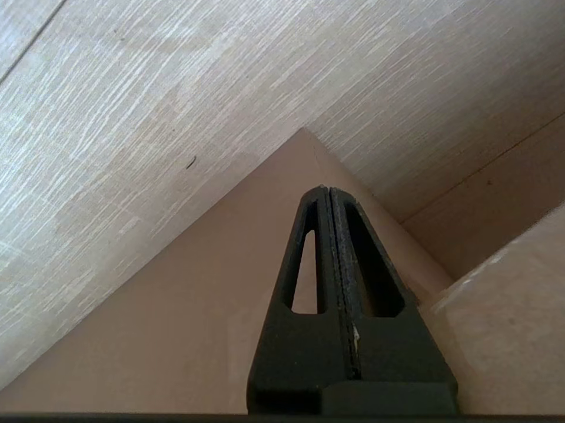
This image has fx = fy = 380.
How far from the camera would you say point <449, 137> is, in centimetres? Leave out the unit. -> 23.5
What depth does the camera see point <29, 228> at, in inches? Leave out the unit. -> 8.6
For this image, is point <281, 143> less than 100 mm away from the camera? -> Nope.
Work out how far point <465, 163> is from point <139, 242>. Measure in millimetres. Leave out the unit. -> 218
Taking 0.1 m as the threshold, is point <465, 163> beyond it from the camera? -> Yep.
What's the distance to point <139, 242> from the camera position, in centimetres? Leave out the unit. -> 24.0
